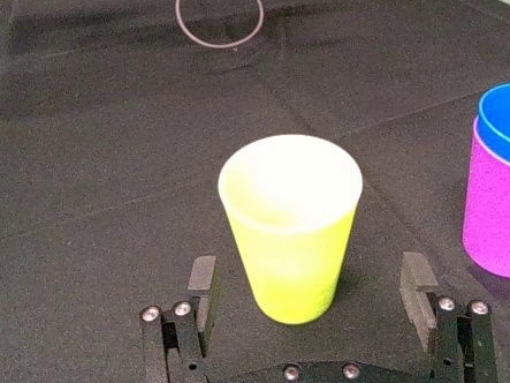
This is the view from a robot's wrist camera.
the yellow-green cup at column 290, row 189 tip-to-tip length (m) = 0.089
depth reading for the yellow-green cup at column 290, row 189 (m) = 0.237
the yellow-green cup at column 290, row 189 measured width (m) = 0.056
